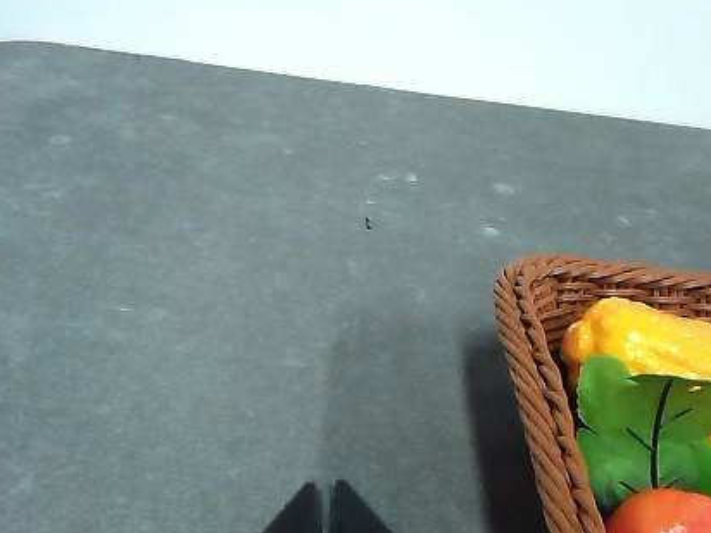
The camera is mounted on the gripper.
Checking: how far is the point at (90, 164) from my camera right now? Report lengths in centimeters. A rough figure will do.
Roughly 51 cm from the viewpoint.
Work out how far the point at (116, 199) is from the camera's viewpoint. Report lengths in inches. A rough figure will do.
I'd estimate 18 in.
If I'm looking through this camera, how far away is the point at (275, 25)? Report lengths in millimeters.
That's 716 mm.
